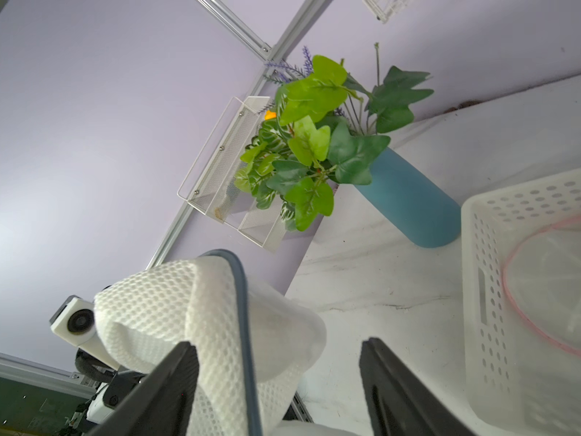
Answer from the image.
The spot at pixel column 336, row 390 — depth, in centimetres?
49.8 cm

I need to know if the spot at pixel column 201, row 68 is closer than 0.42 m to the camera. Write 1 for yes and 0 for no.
0

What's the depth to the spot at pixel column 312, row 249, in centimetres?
80.3 cm

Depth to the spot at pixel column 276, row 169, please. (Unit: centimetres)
31.4 cm

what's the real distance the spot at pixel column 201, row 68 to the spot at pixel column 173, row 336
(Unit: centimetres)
74.7 cm

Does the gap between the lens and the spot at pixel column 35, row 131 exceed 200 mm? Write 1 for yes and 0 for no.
1

